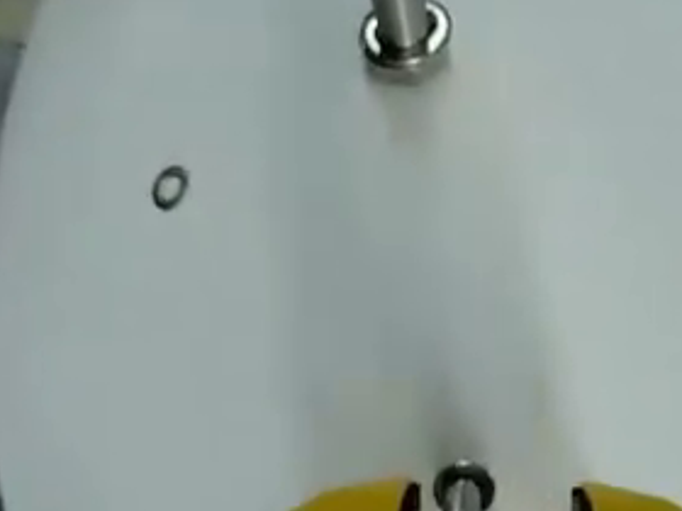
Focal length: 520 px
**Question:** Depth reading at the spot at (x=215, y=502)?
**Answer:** 175 millimetres.

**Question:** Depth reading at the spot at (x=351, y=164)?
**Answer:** 197 millimetres.

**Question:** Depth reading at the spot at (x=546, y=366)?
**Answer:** 159 millimetres.

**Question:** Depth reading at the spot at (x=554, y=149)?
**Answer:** 179 millimetres.

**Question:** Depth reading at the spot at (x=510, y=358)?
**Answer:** 163 millimetres.

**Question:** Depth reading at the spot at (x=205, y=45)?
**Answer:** 236 millimetres.

